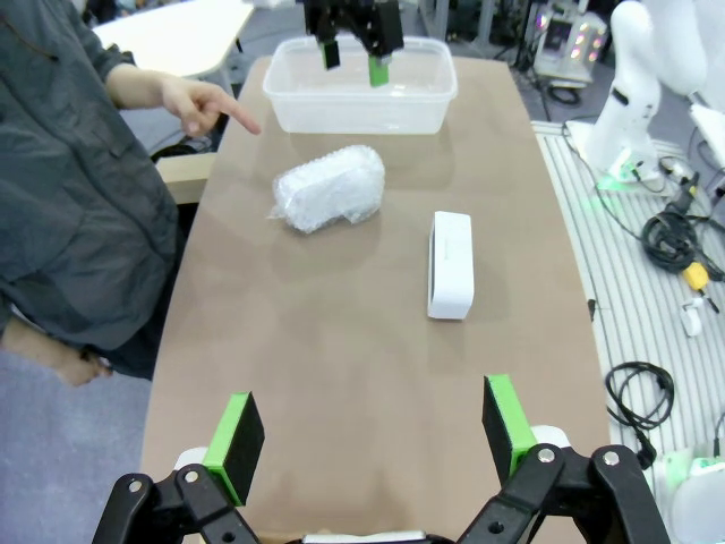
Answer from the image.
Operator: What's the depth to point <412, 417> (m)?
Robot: roughly 0.466 m
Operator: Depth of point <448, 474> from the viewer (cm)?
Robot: roughly 43.0 cm
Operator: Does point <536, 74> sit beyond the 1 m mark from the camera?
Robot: yes
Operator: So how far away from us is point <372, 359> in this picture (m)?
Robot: roughly 0.503 m
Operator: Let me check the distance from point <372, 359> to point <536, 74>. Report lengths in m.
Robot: roughly 2.518 m
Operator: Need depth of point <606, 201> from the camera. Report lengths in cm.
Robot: roughly 81.2 cm
